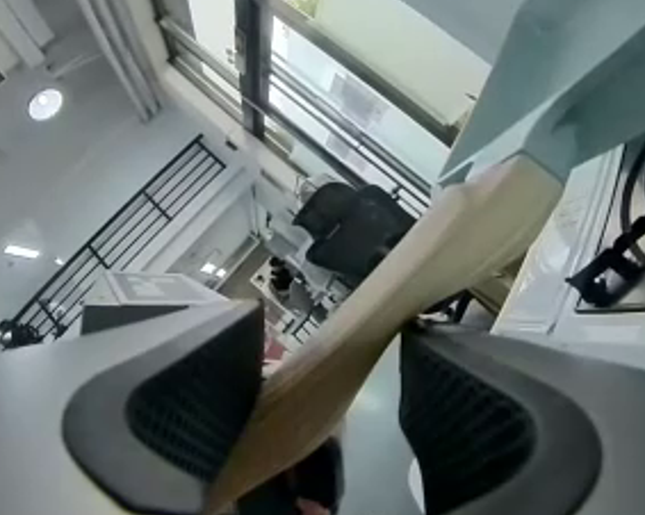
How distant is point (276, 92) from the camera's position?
3.398 m

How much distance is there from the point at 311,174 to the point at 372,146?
1902mm

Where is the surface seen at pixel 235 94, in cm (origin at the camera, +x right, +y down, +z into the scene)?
(-126.3, -224.3, 439.1)

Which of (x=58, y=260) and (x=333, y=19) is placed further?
(x=58, y=260)

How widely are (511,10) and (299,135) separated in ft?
9.971

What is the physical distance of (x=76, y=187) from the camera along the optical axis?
5.330 metres

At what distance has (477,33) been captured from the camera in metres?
1.119

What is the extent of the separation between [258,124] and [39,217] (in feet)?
14.166

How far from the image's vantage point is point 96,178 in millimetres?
5433

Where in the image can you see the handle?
[418, 270]

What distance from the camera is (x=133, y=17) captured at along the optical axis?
3450 millimetres

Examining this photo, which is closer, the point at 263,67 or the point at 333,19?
the point at 333,19

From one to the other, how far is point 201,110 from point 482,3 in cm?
474.9

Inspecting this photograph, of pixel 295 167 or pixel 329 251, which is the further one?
pixel 295 167

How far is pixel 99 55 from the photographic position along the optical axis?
419.4cm

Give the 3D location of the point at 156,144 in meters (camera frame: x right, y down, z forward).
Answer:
(-3.129, -1.937, 5.792)

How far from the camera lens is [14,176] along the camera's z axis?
465.4 cm

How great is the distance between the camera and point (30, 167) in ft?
15.802
